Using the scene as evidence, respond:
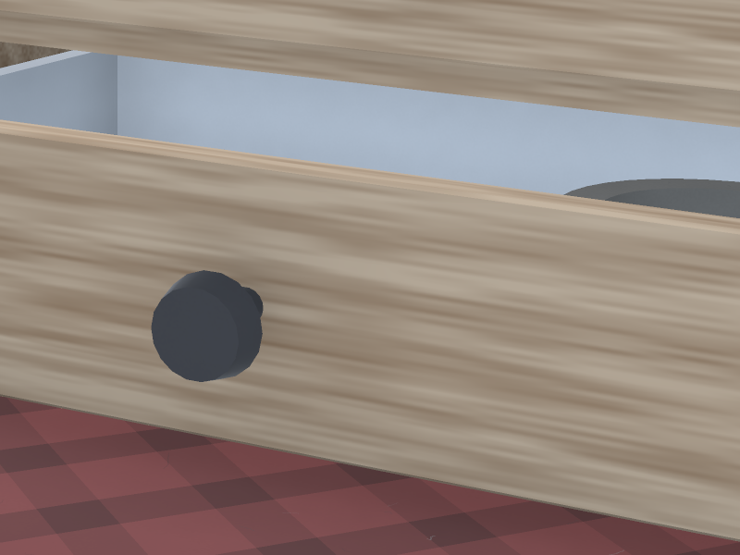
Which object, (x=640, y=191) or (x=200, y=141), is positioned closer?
(x=640, y=191)

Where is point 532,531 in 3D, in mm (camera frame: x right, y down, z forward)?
(41, 64, 469)

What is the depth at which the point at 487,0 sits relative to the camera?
1.754 feet

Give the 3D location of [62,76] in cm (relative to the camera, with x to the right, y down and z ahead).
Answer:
(-11.3, -7.4, 68.1)

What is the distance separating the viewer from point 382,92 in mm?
677

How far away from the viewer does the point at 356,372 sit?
0.468 m

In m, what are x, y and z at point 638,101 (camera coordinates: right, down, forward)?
(0.078, -0.051, 0.537)

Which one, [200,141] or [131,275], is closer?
[131,275]

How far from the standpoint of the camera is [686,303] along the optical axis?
0.430 m

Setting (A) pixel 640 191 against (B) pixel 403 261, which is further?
(A) pixel 640 191

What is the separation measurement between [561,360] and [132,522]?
11.5 cm

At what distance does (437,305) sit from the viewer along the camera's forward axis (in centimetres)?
45.5

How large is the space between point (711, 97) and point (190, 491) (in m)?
0.185

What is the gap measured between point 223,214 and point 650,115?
139 millimetres

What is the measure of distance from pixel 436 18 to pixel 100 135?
11.1cm

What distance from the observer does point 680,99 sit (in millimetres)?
532

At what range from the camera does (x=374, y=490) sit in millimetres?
490

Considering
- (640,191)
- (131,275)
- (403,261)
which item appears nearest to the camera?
(403,261)

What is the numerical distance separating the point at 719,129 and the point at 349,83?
5.41 inches

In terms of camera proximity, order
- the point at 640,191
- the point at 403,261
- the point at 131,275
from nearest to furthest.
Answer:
the point at 403,261 < the point at 131,275 < the point at 640,191

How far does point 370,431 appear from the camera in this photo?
470 mm

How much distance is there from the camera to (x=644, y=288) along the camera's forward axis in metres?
0.433

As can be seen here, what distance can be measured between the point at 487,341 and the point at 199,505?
8.8 cm
